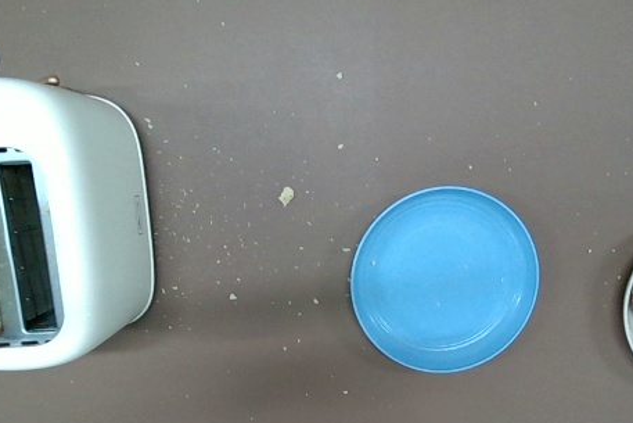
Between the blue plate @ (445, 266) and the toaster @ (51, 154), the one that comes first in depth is the toaster.
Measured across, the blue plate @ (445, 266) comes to twenty centimetres.
